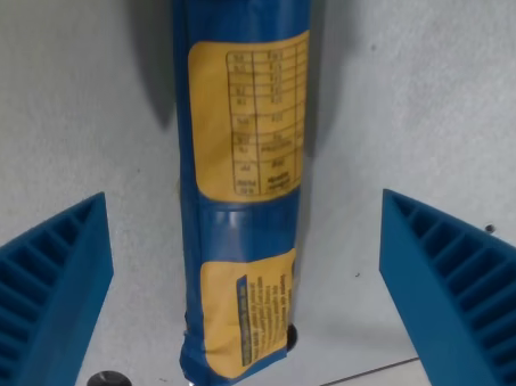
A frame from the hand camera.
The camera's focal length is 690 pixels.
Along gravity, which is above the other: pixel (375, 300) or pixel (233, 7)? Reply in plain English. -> It's pixel (233, 7).
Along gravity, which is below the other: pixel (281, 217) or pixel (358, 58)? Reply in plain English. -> Pixel (358, 58) is lower.
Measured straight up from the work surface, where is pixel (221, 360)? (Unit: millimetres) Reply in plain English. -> It's 29 millimeters up.
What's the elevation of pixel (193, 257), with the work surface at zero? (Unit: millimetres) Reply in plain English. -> Its height is 22 millimeters.
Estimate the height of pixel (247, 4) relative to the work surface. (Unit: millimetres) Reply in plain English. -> Its height is 31 millimeters.
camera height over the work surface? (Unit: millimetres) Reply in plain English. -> It's 213 millimeters up.
